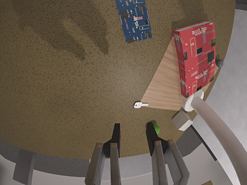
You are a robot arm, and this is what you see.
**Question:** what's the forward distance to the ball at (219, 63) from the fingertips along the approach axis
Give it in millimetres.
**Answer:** About 152 millimetres.

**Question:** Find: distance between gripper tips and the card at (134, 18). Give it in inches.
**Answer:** 7.1 inches from the fingertips.

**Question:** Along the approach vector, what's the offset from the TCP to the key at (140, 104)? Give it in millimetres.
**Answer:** 129 millimetres forward.

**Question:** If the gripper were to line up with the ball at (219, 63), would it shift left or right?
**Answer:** Easy: right.

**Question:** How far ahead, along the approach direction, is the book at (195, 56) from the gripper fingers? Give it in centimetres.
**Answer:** 11.6 centimetres more.

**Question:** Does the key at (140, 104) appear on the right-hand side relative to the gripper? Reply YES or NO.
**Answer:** YES

